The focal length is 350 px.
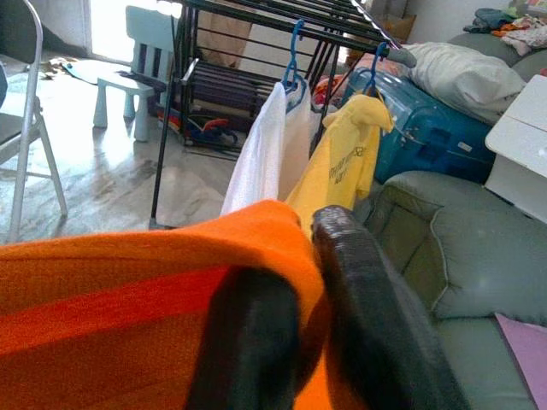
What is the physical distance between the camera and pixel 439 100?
1.068 metres

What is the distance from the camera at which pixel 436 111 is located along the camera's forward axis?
952 mm

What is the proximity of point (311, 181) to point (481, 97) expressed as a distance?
668 millimetres

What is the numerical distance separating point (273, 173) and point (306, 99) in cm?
20.2

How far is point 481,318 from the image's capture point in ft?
2.176

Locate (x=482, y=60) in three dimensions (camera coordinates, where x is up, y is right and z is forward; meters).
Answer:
(0.398, 0.594, 0.982)

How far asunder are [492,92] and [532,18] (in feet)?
2.675

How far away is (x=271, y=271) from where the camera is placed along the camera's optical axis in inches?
2.41

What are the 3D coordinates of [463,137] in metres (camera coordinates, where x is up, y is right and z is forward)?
(0.173, 0.521, 0.947)

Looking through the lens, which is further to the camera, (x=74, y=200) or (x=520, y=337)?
(x=74, y=200)

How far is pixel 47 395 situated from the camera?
0.302 feet

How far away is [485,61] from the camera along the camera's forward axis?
3.209 feet

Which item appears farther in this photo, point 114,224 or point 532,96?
point 114,224

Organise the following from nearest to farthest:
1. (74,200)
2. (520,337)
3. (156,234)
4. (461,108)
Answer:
(156,234), (520,337), (461,108), (74,200)

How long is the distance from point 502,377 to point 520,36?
4.406 ft

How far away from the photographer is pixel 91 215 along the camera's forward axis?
1.234 metres

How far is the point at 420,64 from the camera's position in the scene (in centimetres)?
114.8

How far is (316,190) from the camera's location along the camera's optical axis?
23.98 inches

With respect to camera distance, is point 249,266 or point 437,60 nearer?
point 249,266

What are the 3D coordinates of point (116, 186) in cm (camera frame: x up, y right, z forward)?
(5.6, -63.8, 141.3)

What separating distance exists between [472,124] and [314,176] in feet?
2.056

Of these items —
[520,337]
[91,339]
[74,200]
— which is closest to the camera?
[91,339]

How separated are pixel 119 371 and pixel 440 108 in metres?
1.077
